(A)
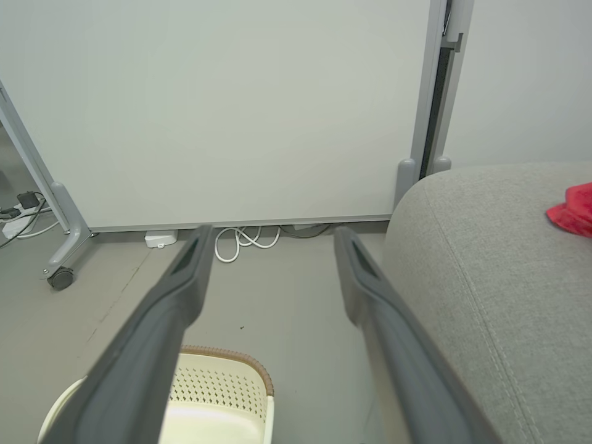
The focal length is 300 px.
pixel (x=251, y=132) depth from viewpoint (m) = 0.706
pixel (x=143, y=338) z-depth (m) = 0.066
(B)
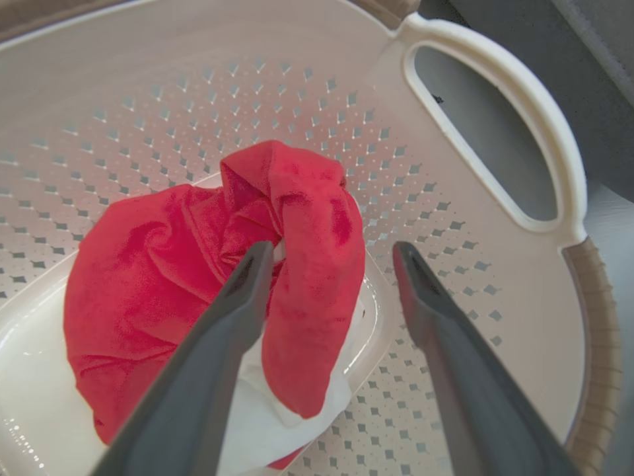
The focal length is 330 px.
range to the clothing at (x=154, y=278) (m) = 0.194
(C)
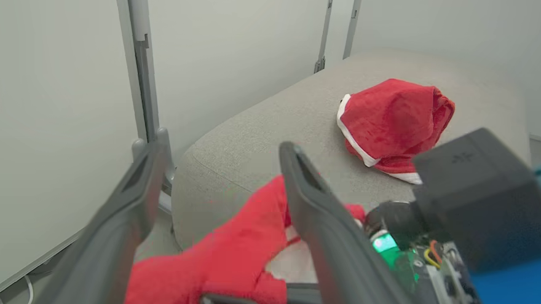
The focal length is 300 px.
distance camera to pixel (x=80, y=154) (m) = 0.620
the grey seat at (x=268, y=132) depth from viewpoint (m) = 0.589
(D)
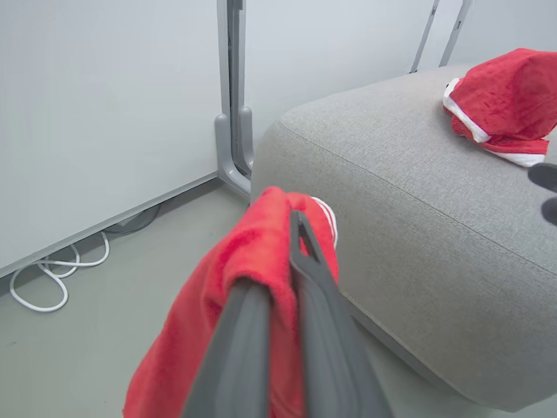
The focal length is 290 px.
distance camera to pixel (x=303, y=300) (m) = 0.069
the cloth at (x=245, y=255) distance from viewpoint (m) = 0.076
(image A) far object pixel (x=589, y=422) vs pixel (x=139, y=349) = pixel (x=589, y=422)
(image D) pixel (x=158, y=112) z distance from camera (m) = 0.603
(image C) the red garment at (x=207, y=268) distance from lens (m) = 0.156
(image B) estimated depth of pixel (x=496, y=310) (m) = 0.153
